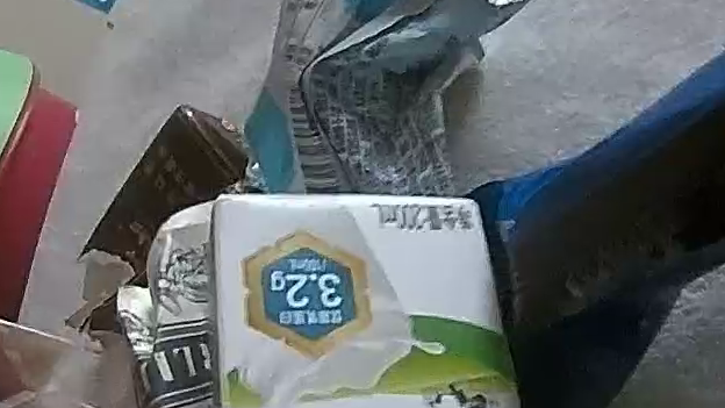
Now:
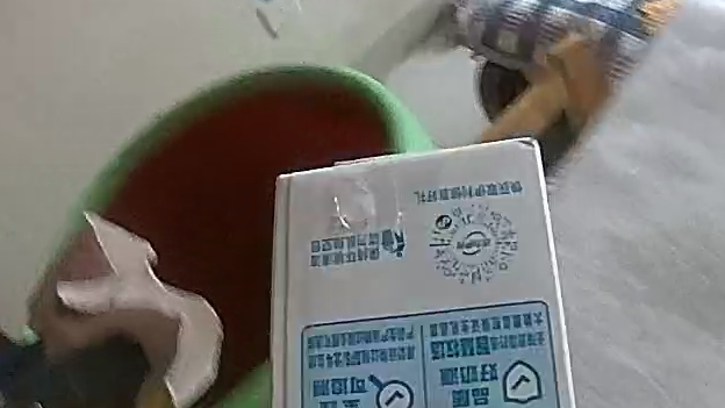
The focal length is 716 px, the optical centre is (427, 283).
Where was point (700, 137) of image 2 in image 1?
out of view
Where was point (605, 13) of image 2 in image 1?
out of view
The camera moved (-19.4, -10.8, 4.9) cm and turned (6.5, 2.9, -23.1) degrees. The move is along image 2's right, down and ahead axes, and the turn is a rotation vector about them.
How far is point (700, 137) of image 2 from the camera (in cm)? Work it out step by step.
In image 1: out of view, so can't triangulate
Depth by eye ≈ 28.5 cm
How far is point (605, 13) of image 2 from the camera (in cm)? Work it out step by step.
In image 1: out of view, so can't triangulate
Depth by eye ≈ 86.2 cm
